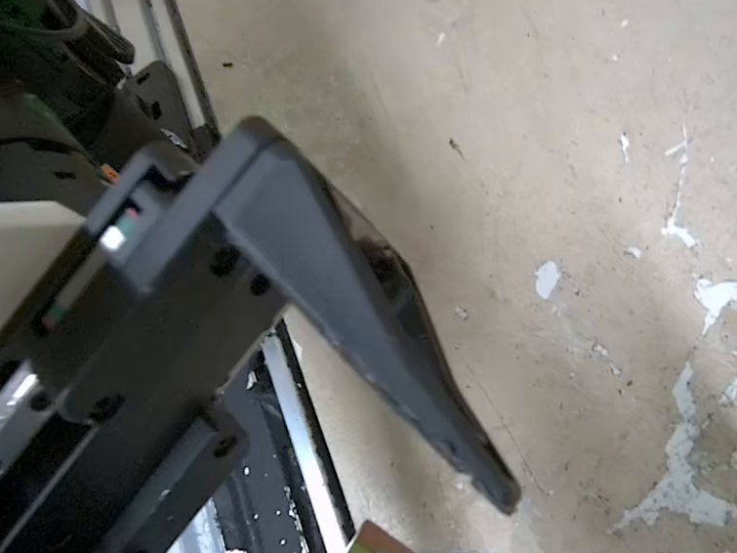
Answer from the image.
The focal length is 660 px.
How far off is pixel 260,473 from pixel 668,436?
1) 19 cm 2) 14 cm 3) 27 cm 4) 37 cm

1

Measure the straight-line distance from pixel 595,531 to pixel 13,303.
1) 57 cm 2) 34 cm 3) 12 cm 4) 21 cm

4

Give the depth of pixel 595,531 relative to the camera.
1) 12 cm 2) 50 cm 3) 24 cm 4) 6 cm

3

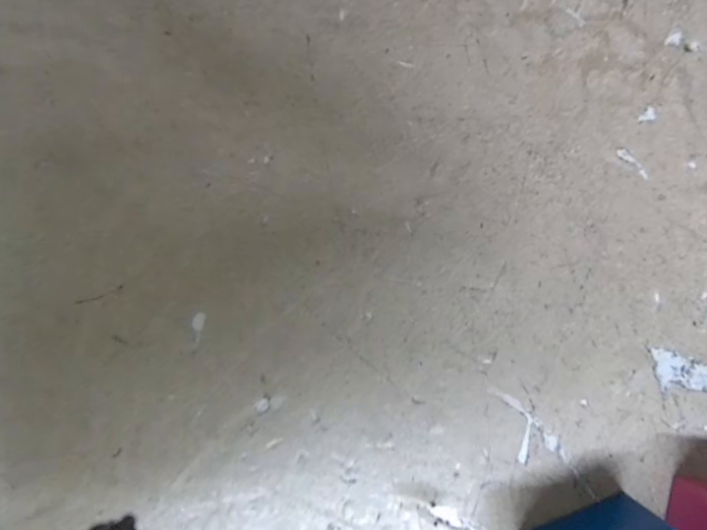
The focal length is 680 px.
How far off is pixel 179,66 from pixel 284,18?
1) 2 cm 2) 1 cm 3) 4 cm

1

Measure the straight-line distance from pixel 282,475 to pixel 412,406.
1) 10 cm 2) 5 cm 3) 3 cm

3

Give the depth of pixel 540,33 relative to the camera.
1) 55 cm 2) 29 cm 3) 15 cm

3

